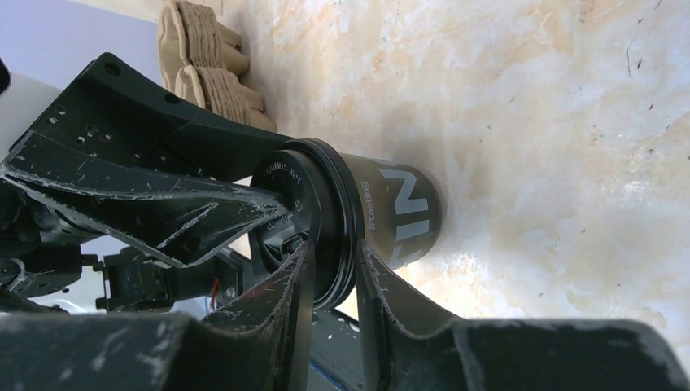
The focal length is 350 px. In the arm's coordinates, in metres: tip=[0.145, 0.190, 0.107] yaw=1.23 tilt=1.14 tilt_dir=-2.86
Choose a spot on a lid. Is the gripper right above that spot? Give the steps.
Lid: pixel (329, 195)
Going straight down, the gripper lands at: (352, 244)
Error right in the image ~ -0.014 m
Error up in the image ~ 0.021 m
Image right, in the arm's axes = (cos(yaw), sin(yaw)) = (cos(1.23), sin(1.23)) = (0.334, 0.942)
Image up, in the arm's axes = (-sin(yaw), cos(yaw)) = (-0.942, 0.334)
Move = error right * image right + error up * image up = -0.014 * (0.334, 0.942) + 0.021 * (-0.942, 0.334) = (-0.024, -0.006) m
New position = tip + move = (0.145, 0.190) + (-0.024, -0.006) = (0.121, 0.184) m
Distance to move = sqrt((-0.024)**2 + (-0.006)**2) = 0.025 m
Lined up (within 0.02 m)? 0.025 >= 0.02, so no
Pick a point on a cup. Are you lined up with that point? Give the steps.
Cup: pixel (402, 208)
Going straight down, the gripper lands at: (352, 244)
Error right in the image ~ -0.008 m (measured in the arm's xy plane; from this camera angle, the point appears right of the landing spot)
Error up in the image ~ 0.014 m
Image right, in the arm's axes = (cos(yaw), sin(yaw)) = (cos(1.23), sin(1.23)) = (0.334, 0.942)
Image up, in the arm's axes = (-sin(yaw), cos(yaw)) = (-0.942, 0.334)
Move = error right * image right + error up * image up = -0.008 * (0.334, 0.942) + 0.014 * (-0.942, 0.334) = (-0.016, -0.003) m
New position = tip + move = (0.145, 0.190) + (-0.016, -0.003) = (0.129, 0.187) m
Distance to move = sqrt((-0.016)**2 + (-0.003)**2) = 0.016 m
Lined up (within 0.02 m)? 0.016 < 0.02, so yes
